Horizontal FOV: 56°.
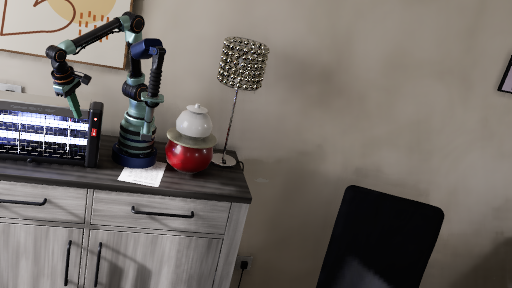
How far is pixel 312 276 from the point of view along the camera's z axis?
2.66 m

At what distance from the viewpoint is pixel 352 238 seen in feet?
6.82

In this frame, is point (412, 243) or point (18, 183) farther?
point (412, 243)

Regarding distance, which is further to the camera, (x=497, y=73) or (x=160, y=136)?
(x=497, y=73)

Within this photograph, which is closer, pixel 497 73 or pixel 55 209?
pixel 55 209

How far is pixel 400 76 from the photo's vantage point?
2262 millimetres

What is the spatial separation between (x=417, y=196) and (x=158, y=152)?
1.41 meters

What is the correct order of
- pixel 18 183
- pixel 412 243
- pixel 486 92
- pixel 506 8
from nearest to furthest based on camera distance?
pixel 18 183, pixel 412 243, pixel 506 8, pixel 486 92

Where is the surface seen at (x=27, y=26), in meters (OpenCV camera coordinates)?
(-0.877, -0.451, 1.841)

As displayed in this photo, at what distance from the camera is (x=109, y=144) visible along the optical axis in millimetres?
2003

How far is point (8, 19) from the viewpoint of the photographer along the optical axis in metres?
1.82

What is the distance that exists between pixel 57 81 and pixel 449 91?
5.847 feet

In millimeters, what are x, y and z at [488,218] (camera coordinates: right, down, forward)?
(1324, 424, 2731)

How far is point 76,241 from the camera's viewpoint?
1.78m

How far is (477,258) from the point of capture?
284.4 cm

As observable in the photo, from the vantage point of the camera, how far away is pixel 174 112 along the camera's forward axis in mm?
2124

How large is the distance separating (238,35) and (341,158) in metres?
0.81

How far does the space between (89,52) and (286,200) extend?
1163mm

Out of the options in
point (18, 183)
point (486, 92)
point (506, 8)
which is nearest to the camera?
point (18, 183)

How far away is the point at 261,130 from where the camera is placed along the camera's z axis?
2239 mm

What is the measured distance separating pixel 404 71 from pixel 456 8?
1.164 feet

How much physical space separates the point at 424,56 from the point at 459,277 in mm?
1436

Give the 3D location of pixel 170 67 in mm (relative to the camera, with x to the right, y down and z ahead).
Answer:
(-364, -325, 2040)
